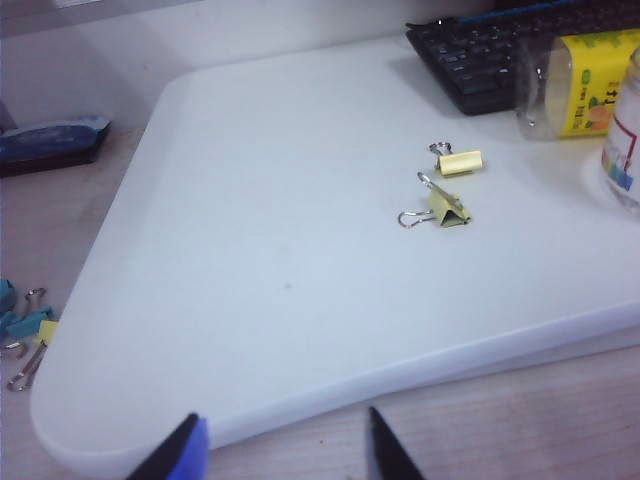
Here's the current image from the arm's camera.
**Sorting the image centre and the black keyboard at <470, 52> by x descending, which comes first, the centre or the object?**
the object

**If I add a logo on one half, which half makes it overlap the yellow binder clip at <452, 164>, right or left?**
right

**Which way should the yellow binder clip slide to reach the nearer side edge of the photo, right or left?**
right

